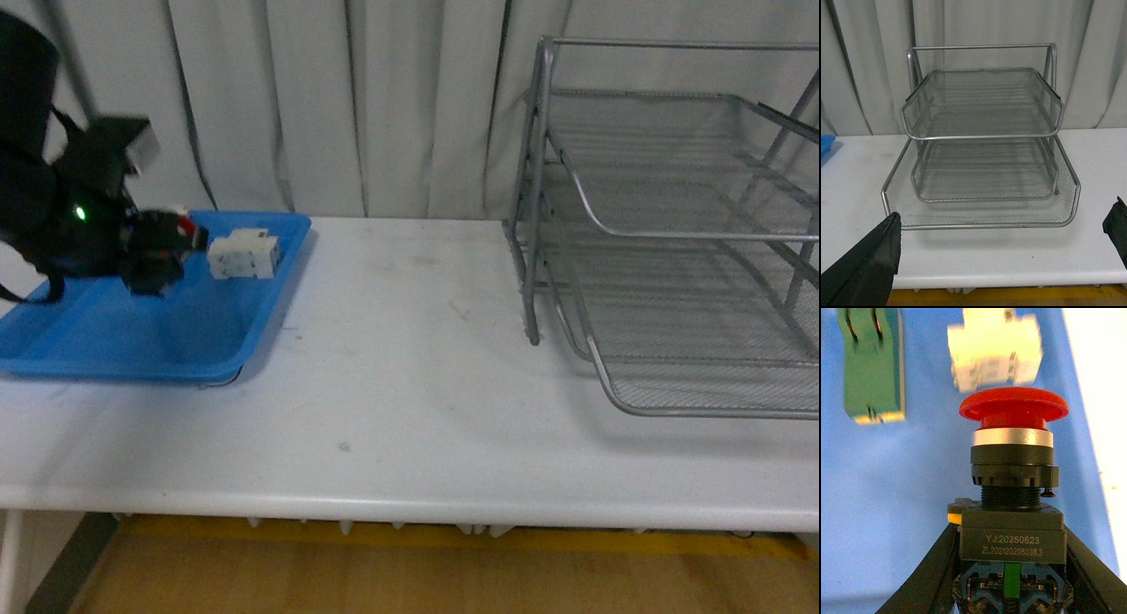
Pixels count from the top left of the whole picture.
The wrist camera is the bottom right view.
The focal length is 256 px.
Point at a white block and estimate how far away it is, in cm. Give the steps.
Pixel: (996, 353)
Edge pixels: (949, 352), (1041, 340)
Size in the image = √((1041 - 949)² + (352 - 340)²) = 93 px
Real size ≈ 7.5 cm
Depth = focal length · real size / size in the image = 256 · 7.5 / 93 = 20.6 cm
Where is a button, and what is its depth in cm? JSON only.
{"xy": [1014, 435], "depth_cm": 7.8}
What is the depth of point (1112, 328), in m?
0.262
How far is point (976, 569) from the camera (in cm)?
7.5
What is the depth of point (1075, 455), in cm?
19.6
